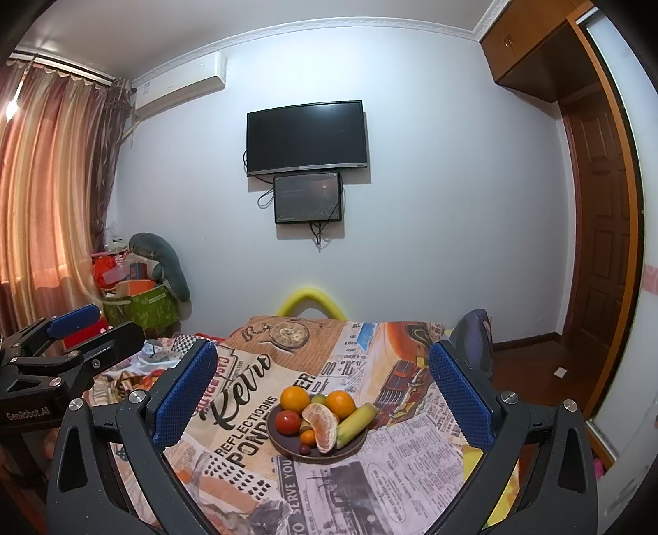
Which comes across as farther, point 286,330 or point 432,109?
point 432,109

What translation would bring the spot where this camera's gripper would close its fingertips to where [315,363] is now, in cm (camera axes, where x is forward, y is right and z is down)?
(55.2, -1.9, 21.7)

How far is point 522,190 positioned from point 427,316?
1142mm

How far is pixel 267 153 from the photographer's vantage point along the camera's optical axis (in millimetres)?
1379

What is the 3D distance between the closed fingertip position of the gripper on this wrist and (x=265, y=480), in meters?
0.357

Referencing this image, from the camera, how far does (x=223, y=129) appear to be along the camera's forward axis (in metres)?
1.446

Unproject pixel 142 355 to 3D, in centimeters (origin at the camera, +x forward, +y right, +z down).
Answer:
(70.2, -63.2, 29.4)

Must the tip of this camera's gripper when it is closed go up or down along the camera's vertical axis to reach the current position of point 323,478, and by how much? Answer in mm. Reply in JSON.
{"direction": "down", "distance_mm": 295}

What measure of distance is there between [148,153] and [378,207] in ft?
5.937

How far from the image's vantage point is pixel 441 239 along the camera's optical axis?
1439 millimetres

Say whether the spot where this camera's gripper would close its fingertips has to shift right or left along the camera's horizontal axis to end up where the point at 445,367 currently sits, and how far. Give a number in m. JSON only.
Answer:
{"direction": "right", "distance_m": 0.055}

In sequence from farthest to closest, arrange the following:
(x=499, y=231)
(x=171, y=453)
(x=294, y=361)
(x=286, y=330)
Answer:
(x=499, y=231) > (x=286, y=330) > (x=294, y=361) > (x=171, y=453)

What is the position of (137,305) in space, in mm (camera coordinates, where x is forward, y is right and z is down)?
(1269, -1141, 206)

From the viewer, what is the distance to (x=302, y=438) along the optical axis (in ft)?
1.248

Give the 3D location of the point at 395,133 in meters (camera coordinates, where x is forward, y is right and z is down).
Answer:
(1.347, 0.448, -0.845)

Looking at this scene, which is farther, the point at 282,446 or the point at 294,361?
the point at 294,361

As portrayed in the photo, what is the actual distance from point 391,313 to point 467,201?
872mm

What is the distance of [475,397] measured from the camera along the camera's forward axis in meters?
0.073

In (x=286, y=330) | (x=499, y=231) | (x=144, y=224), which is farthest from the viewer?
(x=144, y=224)

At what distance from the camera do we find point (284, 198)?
142.0 centimetres

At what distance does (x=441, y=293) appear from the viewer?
1.501 m

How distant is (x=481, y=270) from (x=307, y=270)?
114.5cm

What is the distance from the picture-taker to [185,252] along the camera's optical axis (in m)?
1.627

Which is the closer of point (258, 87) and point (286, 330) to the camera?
point (286, 330)

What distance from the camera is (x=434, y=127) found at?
1306 mm

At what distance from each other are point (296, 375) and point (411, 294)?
110.5 centimetres

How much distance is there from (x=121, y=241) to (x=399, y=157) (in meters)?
2.140
